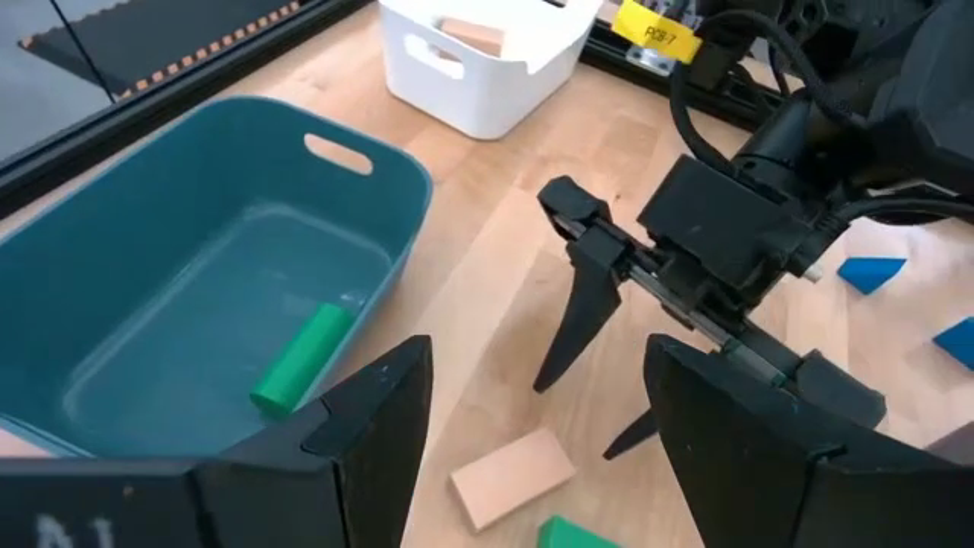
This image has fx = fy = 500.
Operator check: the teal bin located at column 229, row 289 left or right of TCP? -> left
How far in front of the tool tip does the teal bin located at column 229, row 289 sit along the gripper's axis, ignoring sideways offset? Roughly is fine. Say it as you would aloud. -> one hundred seventy-eight millimetres
